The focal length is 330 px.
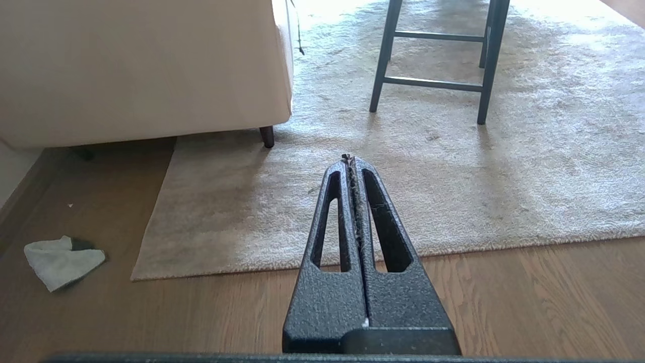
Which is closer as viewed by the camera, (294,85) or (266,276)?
(266,276)

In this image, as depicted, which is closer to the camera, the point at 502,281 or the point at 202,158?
the point at 502,281

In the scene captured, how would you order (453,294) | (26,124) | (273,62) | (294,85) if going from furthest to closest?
1. (294,85)
2. (26,124)
3. (273,62)
4. (453,294)

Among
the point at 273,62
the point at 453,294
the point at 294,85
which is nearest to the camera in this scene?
the point at 453,294

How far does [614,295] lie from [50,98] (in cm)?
144.4

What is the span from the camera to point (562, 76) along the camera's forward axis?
4.023ft

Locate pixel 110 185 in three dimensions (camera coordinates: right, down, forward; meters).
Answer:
(-0.693, 0.003, 1.049)

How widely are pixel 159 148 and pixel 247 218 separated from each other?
478mm

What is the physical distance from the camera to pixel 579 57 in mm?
1296

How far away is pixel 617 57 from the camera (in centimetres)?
127.9

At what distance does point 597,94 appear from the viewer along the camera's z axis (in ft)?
3.77

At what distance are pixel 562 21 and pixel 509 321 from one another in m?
1.49

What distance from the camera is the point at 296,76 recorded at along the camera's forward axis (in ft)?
4.43

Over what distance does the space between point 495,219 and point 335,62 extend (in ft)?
3.01

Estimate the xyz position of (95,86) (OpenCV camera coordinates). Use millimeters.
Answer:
(-580, -248, 821)

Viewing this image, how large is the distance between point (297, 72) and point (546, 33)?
112.6 centimetres

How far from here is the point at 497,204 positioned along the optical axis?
882mm

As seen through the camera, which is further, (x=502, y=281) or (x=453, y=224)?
(x=453, y=224)

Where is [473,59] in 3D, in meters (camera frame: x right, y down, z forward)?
(0.625, -0.521, 1.342)

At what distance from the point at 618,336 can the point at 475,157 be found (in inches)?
20.99

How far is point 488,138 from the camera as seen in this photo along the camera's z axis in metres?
1.04

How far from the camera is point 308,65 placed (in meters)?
1.39

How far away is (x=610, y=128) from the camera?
1.04 m
